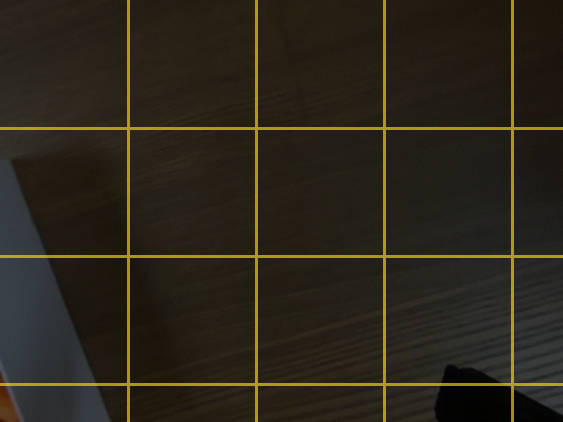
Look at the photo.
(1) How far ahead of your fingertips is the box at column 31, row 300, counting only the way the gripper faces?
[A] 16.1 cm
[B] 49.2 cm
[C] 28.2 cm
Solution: [A]
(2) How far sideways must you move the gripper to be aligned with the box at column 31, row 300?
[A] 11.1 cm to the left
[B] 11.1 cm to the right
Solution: [A]
